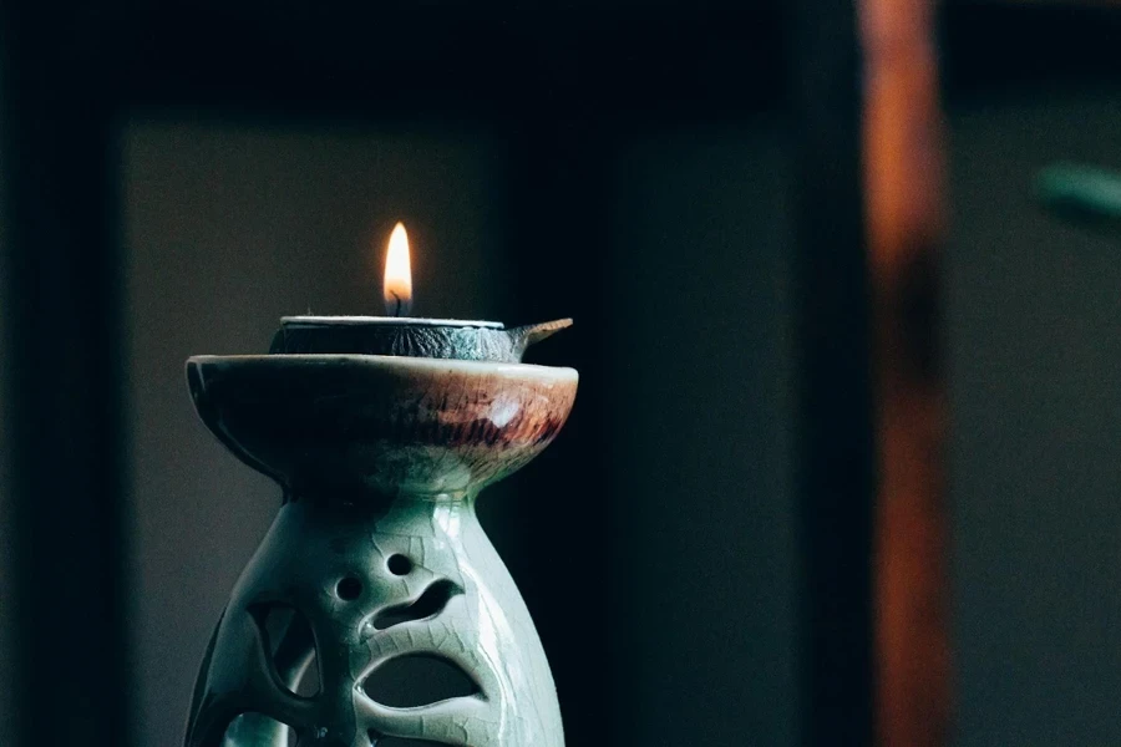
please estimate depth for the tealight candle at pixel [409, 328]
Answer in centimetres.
Around 35.4 centimetres.
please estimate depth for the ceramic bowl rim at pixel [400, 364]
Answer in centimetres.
Around 34.2 centimetres.
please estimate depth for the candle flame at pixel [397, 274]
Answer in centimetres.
Around 38.7 centimetres.
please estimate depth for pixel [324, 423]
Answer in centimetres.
Around 34.6 centimetres.
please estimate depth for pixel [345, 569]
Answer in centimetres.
Around 35.6 centimetres.
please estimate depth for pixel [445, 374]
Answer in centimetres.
Around 34.5 centimetres.
